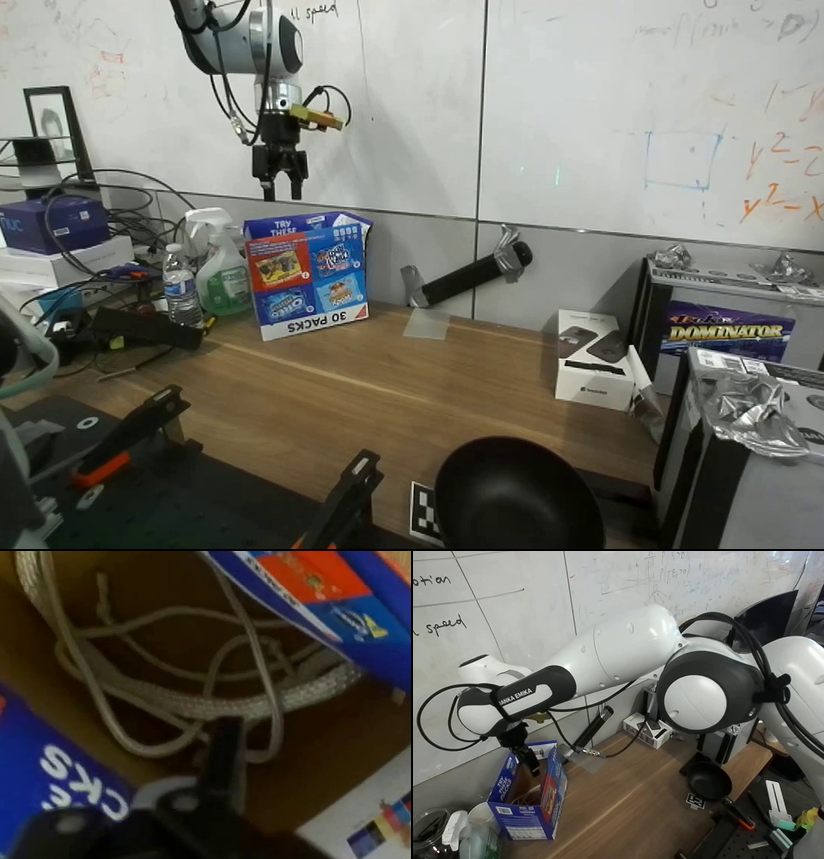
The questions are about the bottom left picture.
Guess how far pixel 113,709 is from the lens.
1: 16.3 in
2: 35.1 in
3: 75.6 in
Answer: 1
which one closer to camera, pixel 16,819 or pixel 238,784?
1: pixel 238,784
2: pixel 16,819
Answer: 1
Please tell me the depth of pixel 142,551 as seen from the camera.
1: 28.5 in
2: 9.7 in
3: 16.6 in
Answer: 3
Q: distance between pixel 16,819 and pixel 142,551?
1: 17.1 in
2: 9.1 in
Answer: 2
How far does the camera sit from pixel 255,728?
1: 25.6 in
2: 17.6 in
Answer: 2
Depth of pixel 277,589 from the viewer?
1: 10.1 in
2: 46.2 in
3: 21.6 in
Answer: 1
